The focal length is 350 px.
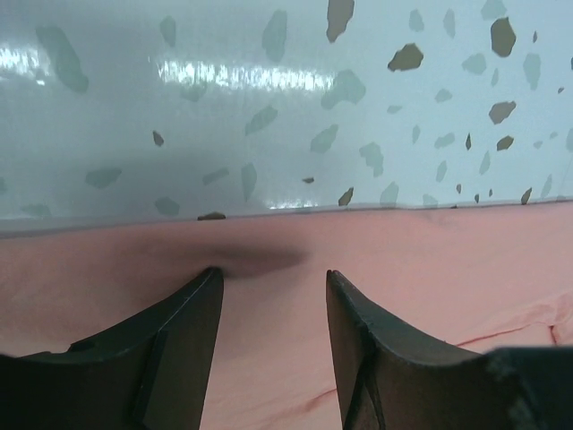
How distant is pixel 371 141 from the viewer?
16.2cm

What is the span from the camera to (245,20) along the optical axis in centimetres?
12.1

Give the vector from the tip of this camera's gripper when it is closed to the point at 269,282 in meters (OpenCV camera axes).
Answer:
(-0.002, 0.006, 0.016)

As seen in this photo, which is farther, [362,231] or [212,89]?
[362,231]

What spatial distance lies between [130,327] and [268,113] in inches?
3.57

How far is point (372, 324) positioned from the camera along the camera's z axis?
8.7 centimetres

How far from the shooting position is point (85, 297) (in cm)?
13.0

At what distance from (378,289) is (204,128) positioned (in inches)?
5.04

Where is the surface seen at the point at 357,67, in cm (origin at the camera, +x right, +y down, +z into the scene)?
(2.7, -6.3, 14.6)

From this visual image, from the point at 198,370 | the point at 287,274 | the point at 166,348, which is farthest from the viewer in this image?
the point at 287,274

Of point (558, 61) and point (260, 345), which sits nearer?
point (260, 345)

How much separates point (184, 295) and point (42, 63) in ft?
0.266

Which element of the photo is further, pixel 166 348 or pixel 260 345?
pixel 260 345

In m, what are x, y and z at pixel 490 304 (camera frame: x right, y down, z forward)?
(0.143, 0.062, 0.249)

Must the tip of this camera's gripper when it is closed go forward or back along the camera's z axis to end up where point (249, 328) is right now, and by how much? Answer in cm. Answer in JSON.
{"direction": "forward", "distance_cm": 2.1}

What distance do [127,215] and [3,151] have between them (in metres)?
0.041

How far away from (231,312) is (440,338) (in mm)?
154

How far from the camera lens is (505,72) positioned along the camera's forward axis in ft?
0.601

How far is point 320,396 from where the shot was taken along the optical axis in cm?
21.0

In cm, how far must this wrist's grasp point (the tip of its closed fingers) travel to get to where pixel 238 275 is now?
1.8

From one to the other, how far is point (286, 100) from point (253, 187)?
0.037m

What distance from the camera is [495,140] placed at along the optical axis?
0.652 ft

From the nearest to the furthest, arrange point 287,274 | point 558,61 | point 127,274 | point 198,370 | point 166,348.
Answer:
1. point 166,348
2. point 198,370
3. point 127,274
4. point 287,274
5. point 558,61

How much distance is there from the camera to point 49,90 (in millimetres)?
105

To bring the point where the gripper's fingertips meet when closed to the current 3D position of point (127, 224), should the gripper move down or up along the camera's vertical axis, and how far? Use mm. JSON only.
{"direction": "up", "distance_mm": 22}

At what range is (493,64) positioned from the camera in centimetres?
17.8

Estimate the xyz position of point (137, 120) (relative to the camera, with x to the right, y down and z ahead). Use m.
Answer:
(-0.053, -0.033, 0.118)
